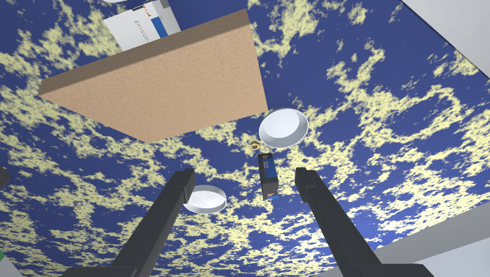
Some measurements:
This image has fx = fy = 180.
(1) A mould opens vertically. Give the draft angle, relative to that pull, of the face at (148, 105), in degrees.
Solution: 61°
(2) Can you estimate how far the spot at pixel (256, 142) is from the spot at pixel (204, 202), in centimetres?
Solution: 19 cm
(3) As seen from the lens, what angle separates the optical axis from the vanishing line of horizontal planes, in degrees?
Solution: 50°
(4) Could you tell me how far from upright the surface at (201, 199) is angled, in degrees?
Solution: 90°
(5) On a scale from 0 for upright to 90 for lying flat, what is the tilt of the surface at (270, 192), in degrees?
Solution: 90°
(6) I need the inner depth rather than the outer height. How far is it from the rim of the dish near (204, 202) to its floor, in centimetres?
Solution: 1 cm
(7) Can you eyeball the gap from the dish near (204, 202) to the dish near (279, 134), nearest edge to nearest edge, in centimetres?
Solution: 14 cm
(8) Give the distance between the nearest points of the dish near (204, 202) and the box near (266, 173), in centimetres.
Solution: 9 cm
